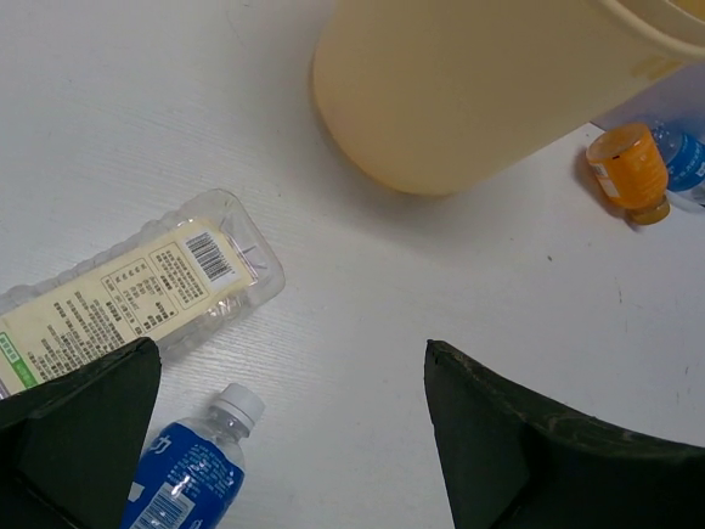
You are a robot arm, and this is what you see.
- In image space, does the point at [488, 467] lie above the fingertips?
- No.
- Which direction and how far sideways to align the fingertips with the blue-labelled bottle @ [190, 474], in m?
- Close to 0.061 m left.
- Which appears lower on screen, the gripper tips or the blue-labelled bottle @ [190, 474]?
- In the camera image, the blue-labelled bottle @ [190, 474] appears lower than the gripper tips.
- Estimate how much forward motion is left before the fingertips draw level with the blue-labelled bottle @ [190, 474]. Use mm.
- The blue-labelled bottle @ [190, 474]: 10 mm.
